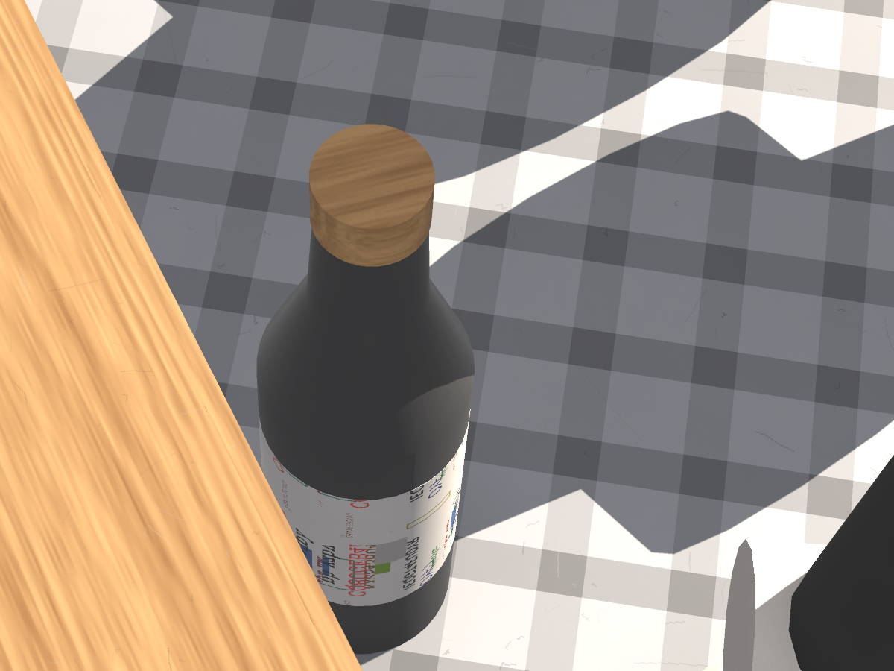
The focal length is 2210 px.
(1) Taking depth into account, what's the distance between the bottle seen at (369, 393) and pixel (96, 591)? (Unit: mm) Just the number.
Solution: 205
(2) The bottle seen at (369, 393) nearer to the lens than pixel (436, 231)?
Solution: Yes
(3) What distance separates pixel (464, 399) from the camera? (Unit: mm) Just the number.
Solution: 601
(4) checking depth order, pixel (240, 57) or pixel (816, 554) nearer the camera?
Solution: pixel (816, 554)
(5) How far away from the viewer does pixel (80, 25) sit? (Unit: mm) Just the number.
Solution: 832
(6) distance camera pixel (296, 388)
(Unit: mm) Just the number.
Solution: 585
